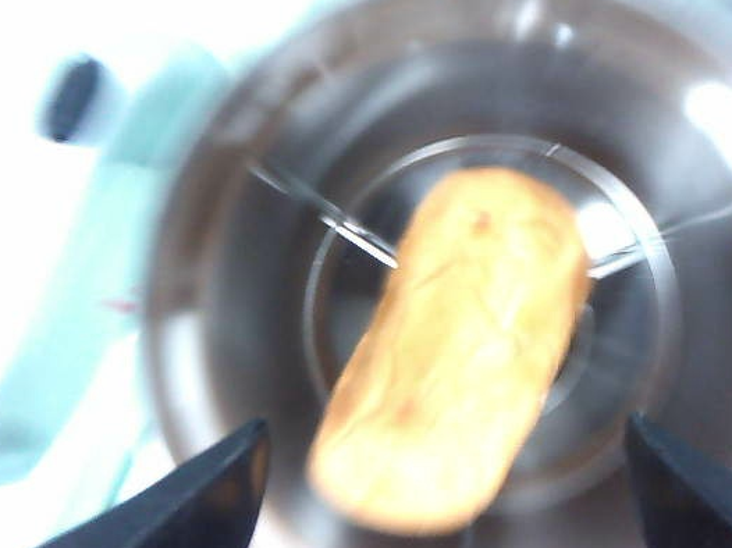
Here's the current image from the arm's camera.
> Determine the left-right offset of the potato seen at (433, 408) from the fingertips.
left: 0.4 cm
> how much further forward from the fingertips to the potato
A: 1.8 cm B: 3.1 cm
A
